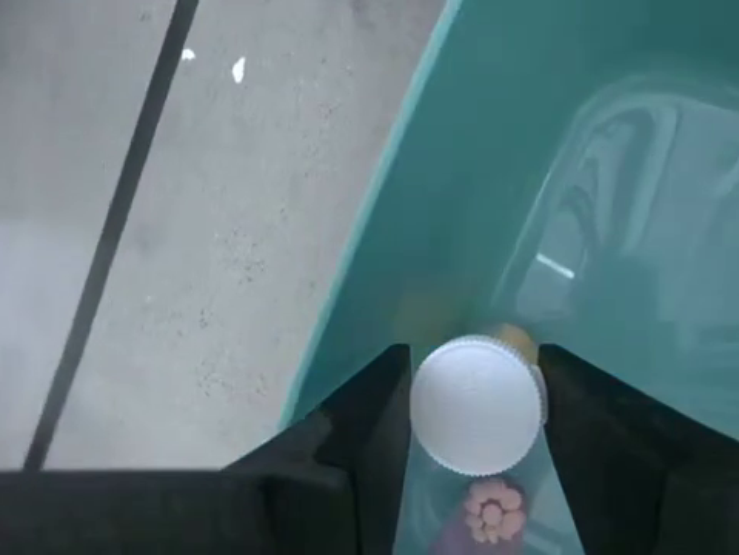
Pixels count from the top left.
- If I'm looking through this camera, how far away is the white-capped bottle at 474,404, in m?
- 0.096 meters
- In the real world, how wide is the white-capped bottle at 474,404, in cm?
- 2.6 centimeters
